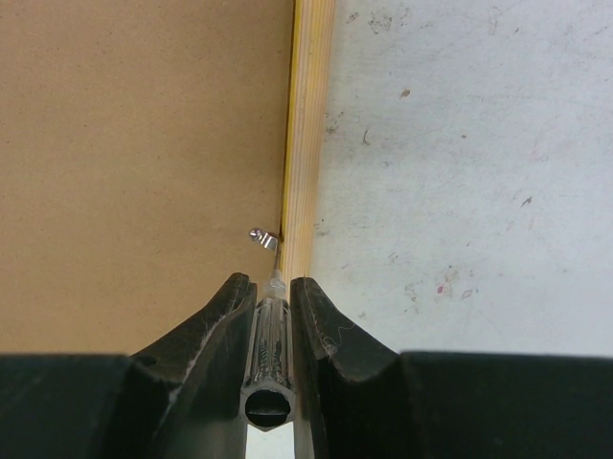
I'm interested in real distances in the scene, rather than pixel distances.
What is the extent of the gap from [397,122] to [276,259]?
0.323 ft

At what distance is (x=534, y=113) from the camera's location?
228mm

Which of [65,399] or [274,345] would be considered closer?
[65,399]

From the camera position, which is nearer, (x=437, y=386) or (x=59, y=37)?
(x=437, y=386)

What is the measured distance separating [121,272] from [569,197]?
26.6 cm

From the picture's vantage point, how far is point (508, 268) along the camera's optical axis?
27.7 centimetres

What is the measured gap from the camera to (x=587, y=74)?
8.77 inches

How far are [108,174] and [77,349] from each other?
11.9cm

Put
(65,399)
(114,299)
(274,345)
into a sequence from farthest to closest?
(114,299), (274,345), (65,399)

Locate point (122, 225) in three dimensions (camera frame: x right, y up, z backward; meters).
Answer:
(-0.096, 0.002, -0.210)

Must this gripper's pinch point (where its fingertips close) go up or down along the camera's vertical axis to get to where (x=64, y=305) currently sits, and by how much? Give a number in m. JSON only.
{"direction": "down", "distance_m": 0.025}

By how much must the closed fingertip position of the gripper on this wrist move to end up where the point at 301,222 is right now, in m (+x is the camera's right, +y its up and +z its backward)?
(0.010, 0.022, -0.078)

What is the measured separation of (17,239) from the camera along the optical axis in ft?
0.658

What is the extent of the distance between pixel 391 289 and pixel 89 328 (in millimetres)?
186

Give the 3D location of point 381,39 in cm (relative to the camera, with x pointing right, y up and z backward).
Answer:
(3.5, 8.9, -19.6)

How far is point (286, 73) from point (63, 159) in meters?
0.112

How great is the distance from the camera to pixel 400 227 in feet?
0.811

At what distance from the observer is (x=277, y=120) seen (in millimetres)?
203

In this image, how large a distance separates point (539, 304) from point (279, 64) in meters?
0.241

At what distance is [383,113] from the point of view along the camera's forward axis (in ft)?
0.698

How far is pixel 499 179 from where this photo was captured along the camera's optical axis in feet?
0.800

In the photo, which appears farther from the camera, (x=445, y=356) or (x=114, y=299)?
(x=114, y=299)

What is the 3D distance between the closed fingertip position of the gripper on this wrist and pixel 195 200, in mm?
86

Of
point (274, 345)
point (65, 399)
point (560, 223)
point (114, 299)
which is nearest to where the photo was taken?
point (65, 399)

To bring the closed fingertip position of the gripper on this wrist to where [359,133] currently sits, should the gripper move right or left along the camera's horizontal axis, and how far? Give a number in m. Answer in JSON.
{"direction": "right", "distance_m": 0.040}

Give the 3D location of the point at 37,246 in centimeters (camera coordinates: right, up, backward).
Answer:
(-13.9, -0.9, -20.4)

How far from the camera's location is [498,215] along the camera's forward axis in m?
0.255
